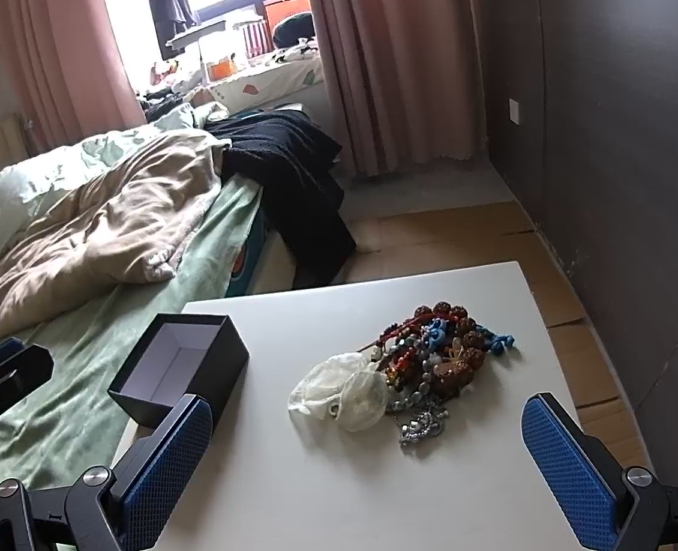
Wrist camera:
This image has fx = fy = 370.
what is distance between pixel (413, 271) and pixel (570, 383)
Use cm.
Best guess: 59.0cm.

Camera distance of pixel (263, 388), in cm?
34.5cm, roughly.

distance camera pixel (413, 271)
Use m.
Pixel (413, 271) sits about 1.137m away.

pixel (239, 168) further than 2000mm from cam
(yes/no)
no

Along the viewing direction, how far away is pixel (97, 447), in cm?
About 31.7cm.

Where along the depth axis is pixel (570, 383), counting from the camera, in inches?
Its depth is about 27.0in.

